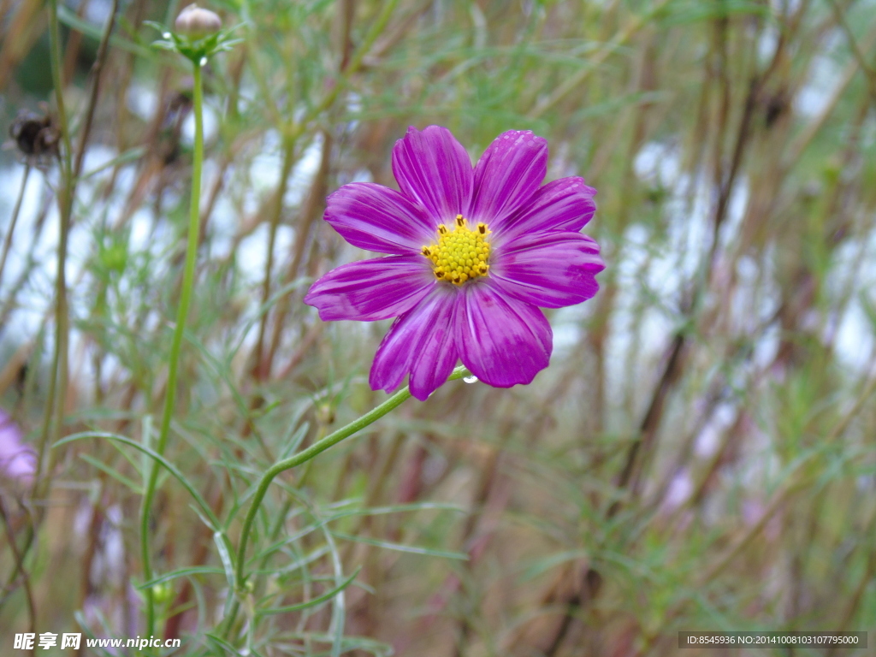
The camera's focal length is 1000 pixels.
the purple flower at [462, 259] real width: 7 centimeters
the pink petal at [372, 288] estimated length: 3 centimeters
3D distance between the curved flower stem at [175, 342] and the pink petal at [372, 288]: 5 centimeters
